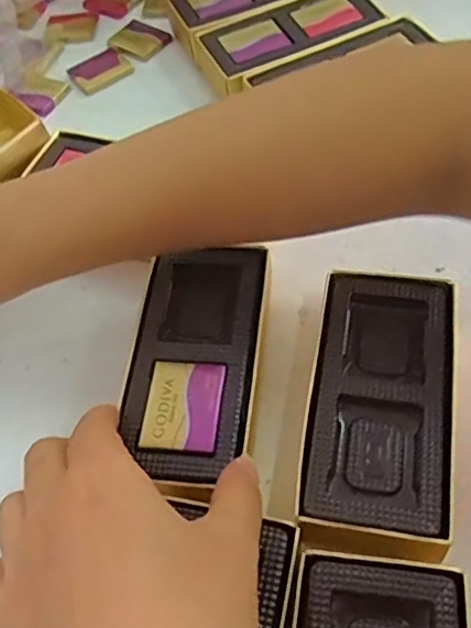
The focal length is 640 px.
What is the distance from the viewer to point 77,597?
0.17 m

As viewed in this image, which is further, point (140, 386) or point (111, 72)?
point (111, 72)

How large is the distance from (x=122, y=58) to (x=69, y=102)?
5.4cm

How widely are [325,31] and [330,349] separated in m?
0.23

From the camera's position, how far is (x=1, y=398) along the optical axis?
0.32 m

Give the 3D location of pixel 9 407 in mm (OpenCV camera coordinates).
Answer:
(-110, 45, 313)

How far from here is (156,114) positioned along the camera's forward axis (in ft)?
1.35

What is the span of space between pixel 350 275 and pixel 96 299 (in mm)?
137

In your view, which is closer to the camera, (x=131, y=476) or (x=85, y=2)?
(x=131, y=476)

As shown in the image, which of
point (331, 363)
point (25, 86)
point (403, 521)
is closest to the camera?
point (403, 521)

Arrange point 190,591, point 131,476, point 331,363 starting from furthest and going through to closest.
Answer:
point 331,363, point 131,476, point 190,591

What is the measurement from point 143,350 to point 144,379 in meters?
0.01

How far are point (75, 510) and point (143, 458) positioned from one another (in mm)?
70

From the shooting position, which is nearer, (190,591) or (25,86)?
(190,591)

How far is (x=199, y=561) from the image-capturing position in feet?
0.59

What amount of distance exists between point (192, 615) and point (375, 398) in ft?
0.40

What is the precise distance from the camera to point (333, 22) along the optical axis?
15.78 inches

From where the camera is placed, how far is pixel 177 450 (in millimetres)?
257

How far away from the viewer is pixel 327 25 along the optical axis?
40.0cm

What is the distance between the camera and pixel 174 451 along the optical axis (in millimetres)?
257

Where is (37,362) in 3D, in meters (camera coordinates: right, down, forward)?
(-0.100, 0.024, 0.326)

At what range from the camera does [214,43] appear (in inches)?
15.96

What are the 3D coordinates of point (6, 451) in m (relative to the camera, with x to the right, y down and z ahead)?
(-0.107, 0.064, 0.300)
